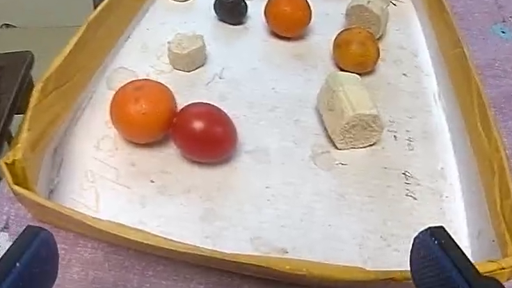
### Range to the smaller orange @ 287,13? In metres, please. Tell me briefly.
The smaller orange @ 287,13 has a depth from the camera of 0.288 metres.

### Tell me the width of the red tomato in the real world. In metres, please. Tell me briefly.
The real-world width of the red tomato is close to 0.032 metres.

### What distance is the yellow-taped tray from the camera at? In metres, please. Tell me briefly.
The z-distance from the camera to the yellow-taped tray is 0.196 metres.

